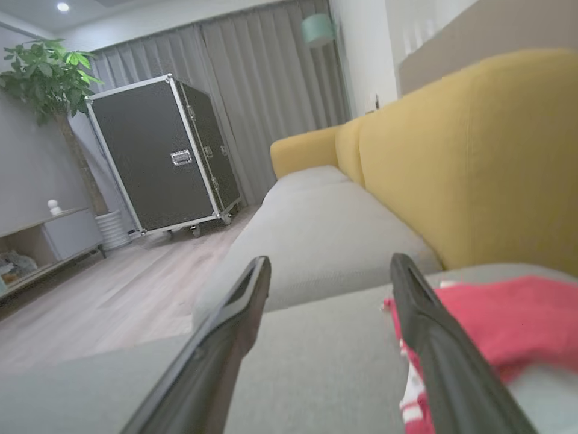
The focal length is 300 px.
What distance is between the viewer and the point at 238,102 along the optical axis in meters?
3.577

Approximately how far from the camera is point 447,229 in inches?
23.01

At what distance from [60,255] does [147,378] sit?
265.0 centimetres

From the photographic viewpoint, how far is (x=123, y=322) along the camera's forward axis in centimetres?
146.1

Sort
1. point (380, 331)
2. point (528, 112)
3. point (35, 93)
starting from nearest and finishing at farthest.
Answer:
1. point (380, 331)
2. point (528, 112)
3. point (35, 93)

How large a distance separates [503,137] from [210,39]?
3.687 metres

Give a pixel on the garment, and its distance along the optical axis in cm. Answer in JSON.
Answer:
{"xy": [543, 319], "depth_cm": 17.9}

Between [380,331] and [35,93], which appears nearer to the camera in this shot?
[380,331]

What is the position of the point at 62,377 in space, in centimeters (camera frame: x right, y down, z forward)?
(-31.6, 22.4, 42.6)

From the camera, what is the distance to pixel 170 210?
2723mm

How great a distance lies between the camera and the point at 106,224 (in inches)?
124.26

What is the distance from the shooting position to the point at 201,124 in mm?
2866

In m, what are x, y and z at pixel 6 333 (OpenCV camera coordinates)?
(-1.566, 0.645, 1.724)

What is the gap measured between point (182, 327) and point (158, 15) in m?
3.439

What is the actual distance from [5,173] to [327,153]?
260.6cm

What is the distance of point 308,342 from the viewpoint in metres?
0.339

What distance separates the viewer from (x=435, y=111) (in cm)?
58.5

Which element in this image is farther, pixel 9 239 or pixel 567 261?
pixel 9 239
